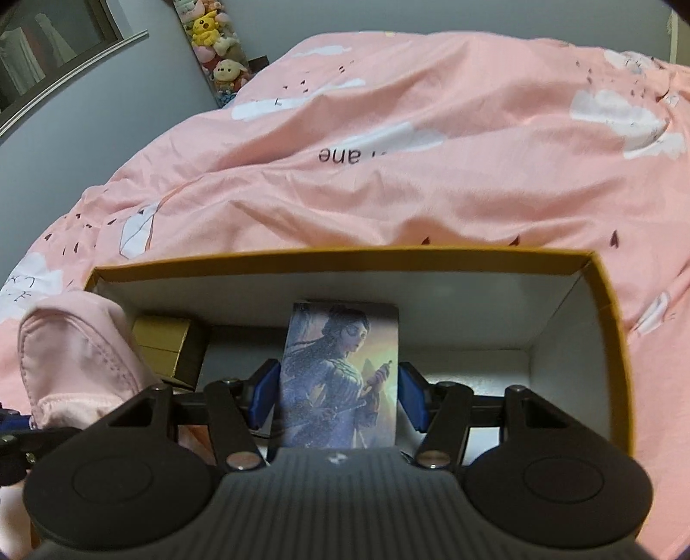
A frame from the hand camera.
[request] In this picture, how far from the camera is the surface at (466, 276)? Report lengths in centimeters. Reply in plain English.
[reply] Approximately 12.9 centimeters.
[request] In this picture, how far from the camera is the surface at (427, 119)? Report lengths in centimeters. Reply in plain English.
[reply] Approximately 31.0 centimeters.
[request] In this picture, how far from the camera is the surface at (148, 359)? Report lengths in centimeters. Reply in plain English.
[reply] Approximately 19.2 centimeters.
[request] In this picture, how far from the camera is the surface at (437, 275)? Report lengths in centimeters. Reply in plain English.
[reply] Approximately 13.2 centimeters.
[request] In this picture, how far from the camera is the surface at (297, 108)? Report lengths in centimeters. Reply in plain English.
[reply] Approximately 34.8 centimeters.
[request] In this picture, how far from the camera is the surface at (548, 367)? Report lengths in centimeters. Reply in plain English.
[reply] Approximately 15.3 centimeters.
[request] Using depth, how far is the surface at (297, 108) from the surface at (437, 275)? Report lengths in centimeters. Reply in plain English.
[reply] Around 31.9 centimeters, point to point.
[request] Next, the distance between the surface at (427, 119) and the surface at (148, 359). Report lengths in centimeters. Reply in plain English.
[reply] That's roughly 34.8 centimeters.
